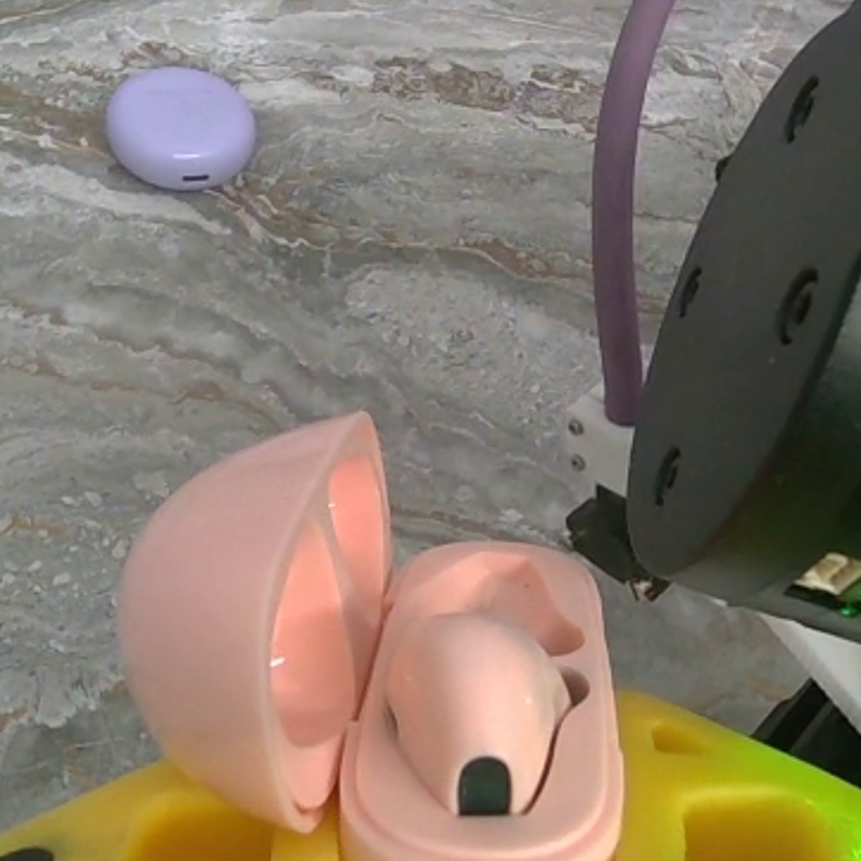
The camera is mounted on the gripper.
Counting pixel columns from the left edge, does the purple disc come before the middle column?
=> Yes.
Cropping slivers off the image's upper edge, which object is lost sooner, the purple disc or the lid?
=> The purple disc.
Is it true that the lid is anywhere but the right half of the image?
=> Yes.
